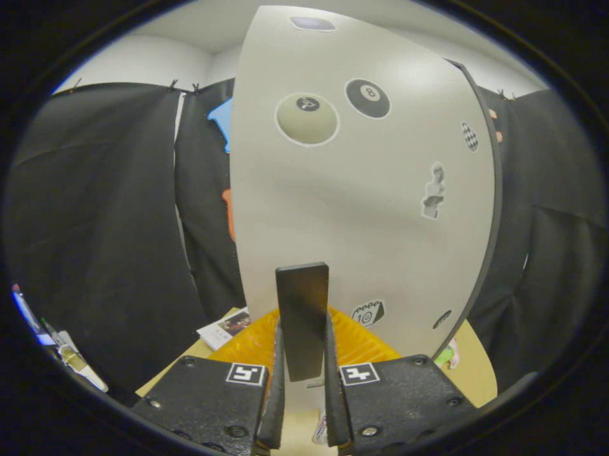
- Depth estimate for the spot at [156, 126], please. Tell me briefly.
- 66.5 cm, roughly.
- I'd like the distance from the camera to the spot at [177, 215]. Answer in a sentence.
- That's 87.4 cm.
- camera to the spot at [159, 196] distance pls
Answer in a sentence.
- The camera is 75.4 cm from the spot at [159, 196].
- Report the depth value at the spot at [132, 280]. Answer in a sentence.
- The spot at [132, 280] sits about 63.9 cm away.
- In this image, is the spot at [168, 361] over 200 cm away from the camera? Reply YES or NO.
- NO
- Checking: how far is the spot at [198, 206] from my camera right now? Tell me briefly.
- About 83.9 cm.
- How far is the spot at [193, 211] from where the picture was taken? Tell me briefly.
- Around 84.8 cm.
